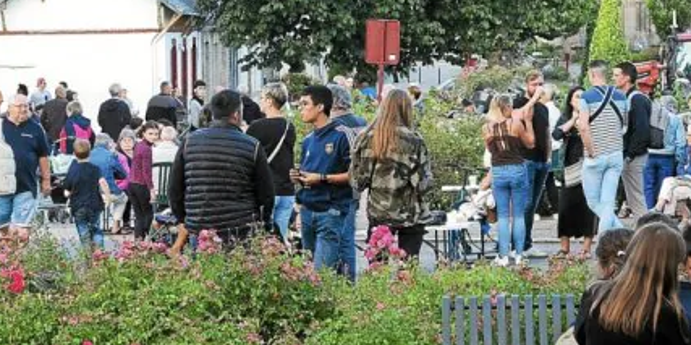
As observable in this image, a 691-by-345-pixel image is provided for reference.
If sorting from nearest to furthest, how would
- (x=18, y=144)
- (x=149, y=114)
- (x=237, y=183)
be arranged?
(x=237, y=183), (x=18, y=144), (x=149, y=114)

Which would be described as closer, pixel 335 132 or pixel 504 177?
pixel 335 132

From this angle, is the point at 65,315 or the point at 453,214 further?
the point at 453,214

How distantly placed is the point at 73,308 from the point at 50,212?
11.9 metres

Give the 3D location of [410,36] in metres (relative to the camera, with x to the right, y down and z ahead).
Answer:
(1.56, -3.28, 45.76)

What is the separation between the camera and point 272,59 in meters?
45.6

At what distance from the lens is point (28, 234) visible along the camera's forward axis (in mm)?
11073

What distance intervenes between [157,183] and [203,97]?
11571 mm

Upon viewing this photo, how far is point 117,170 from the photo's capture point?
21.5m

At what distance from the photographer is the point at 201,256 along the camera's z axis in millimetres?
10182

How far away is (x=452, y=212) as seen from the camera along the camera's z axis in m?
18.4

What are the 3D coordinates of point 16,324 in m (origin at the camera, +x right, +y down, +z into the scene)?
(-1.64, 0.76, 9.38)

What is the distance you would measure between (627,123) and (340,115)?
4115mm

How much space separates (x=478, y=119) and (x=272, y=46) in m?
20.4

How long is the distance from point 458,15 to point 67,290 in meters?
36.6

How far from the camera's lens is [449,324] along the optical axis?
899cm

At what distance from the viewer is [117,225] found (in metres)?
22.9

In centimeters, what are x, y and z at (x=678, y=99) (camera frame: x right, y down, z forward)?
(517, -113, 2948)

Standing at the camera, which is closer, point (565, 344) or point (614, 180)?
point (565, 344)

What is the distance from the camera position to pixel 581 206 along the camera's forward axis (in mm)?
17631

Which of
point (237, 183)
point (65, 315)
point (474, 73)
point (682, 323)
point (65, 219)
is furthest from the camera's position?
point (474, 73)

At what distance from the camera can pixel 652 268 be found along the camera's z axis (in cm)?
784

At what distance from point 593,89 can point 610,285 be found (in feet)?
30.4
